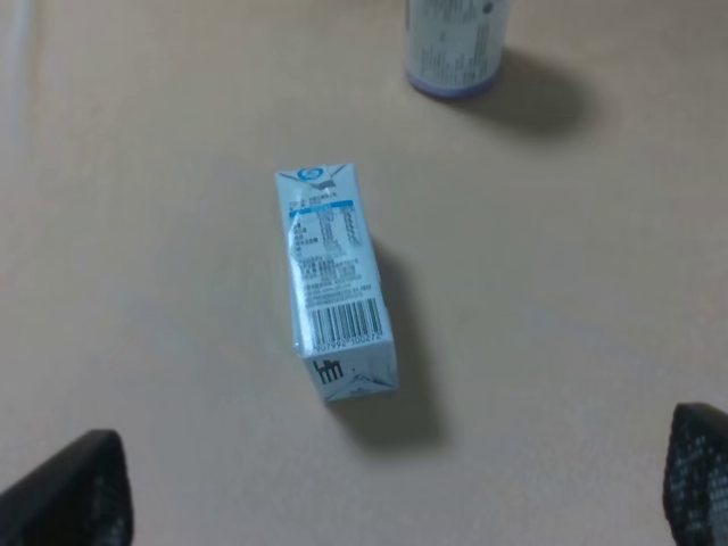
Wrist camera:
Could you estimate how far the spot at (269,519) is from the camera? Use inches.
Around 13.3 in.

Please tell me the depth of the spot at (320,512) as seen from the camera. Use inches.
Around 13.3 in.

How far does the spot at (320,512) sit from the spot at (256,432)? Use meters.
Around 0.052 m.

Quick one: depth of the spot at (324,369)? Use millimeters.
Around 321 mm.

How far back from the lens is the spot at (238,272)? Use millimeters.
Around 408 mm.

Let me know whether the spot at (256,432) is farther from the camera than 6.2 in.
Yes.

